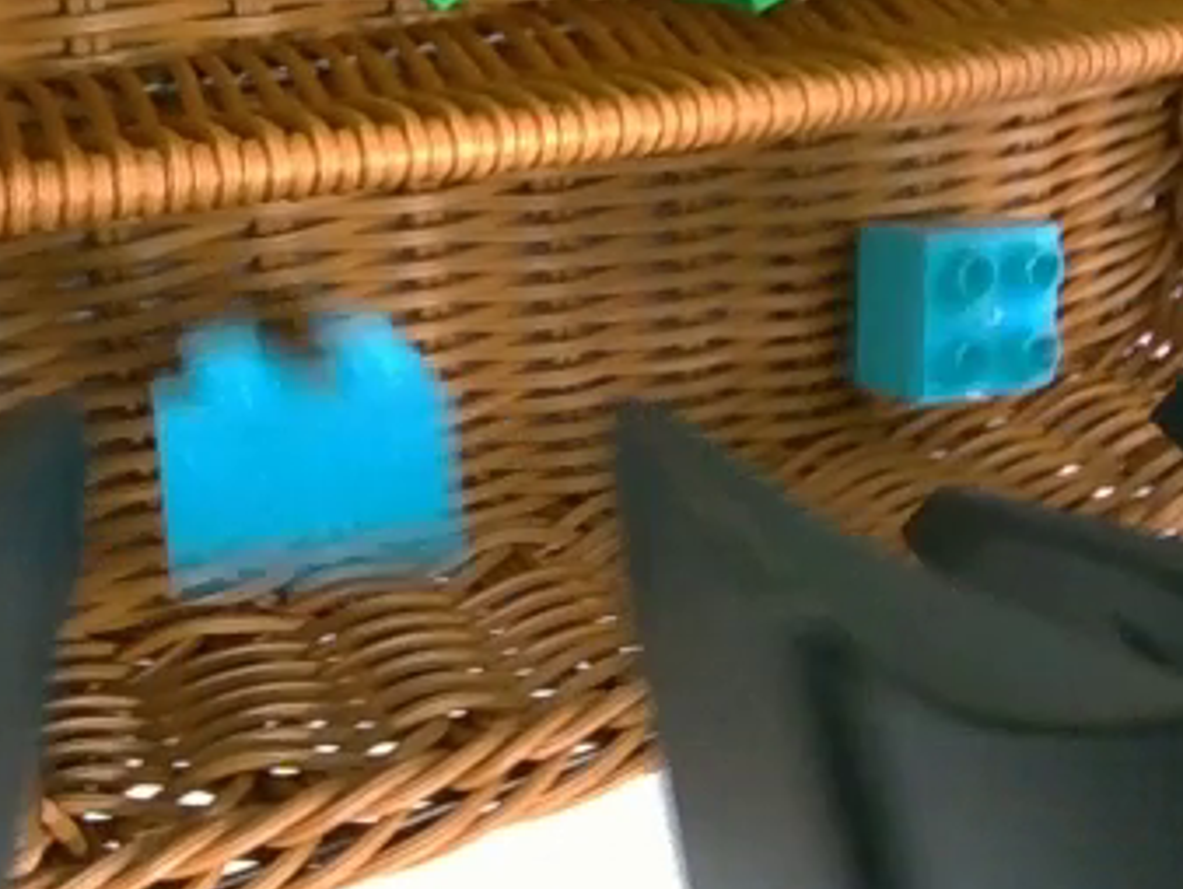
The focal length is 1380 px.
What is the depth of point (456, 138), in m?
0.164
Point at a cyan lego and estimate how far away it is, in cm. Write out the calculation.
Location: (957, 299)
Endpoints: (859, 313), (1055, 313)
Size in the image = 1055 - 859 = 196 px
True size ≈ 3.6 cm
Depth = focal length × true size / size in the image = 1380 × 3.6 / 196 = 25.3 cm
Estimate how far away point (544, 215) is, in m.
0.239
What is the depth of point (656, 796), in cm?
30.1
